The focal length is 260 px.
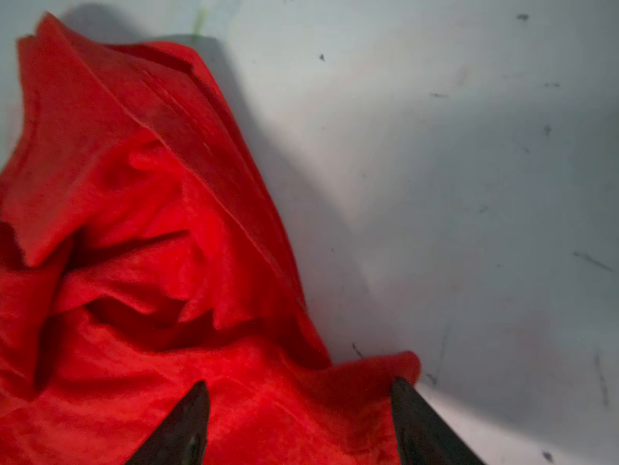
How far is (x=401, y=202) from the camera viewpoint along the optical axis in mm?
109

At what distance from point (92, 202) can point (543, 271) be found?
7.24 inches

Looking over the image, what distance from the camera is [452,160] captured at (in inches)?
4.14

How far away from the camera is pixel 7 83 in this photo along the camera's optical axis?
168mm

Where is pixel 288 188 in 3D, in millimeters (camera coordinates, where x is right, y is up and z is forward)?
(-10, 19, 120)

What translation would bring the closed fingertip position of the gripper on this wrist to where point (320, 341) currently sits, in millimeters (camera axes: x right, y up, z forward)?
(10, 10, 16)

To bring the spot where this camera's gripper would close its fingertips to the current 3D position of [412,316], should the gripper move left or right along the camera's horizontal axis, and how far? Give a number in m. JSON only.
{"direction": "right", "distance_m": 0.047}

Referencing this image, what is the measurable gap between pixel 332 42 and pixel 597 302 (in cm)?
13.4

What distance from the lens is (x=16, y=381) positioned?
121mm

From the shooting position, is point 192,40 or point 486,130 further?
point 192,40

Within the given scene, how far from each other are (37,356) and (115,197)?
0.103 meters

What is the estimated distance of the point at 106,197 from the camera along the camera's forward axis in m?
0.114

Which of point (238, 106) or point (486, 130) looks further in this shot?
point (238, 106)

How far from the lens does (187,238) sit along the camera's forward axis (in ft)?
0.397

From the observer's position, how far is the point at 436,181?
0.348 ft

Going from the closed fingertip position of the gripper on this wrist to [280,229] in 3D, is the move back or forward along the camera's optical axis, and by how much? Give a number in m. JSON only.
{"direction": "forward", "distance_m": 0.021}

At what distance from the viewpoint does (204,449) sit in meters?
0.085

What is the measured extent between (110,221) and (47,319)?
0.228ft

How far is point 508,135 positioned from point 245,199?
0.102 m

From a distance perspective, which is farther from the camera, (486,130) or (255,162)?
(255,162)

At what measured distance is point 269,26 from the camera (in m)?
0.124

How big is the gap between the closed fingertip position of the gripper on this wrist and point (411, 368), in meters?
0.046

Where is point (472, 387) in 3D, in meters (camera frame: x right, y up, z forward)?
(0.061, -0.054, 0.101)

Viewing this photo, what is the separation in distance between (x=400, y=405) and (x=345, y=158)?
8.8 centimetres

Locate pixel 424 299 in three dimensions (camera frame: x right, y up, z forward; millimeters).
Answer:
(45, -25, 106)
